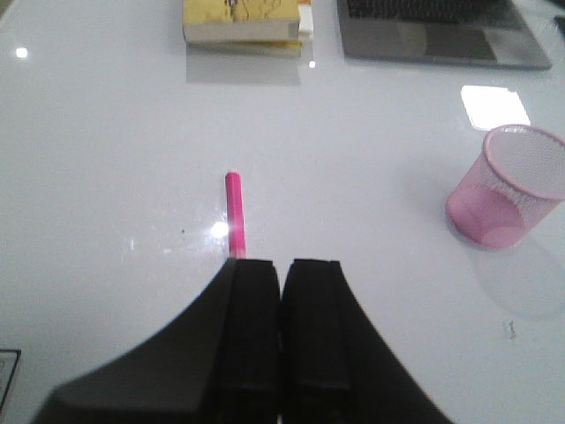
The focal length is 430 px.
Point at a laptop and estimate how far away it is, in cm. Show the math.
Position in the image: (485, 33)
Edge pixels: (342, 34), (531, 34)
Size in the image = 531 - 342 = 189 px
True size ≈ 29.2 cm
Distance = focal length × true size / size in the image = 430 × 29.2 / 189 = 66.4 cm
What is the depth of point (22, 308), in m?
0.361
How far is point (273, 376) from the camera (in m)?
0.074
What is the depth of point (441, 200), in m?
0.469
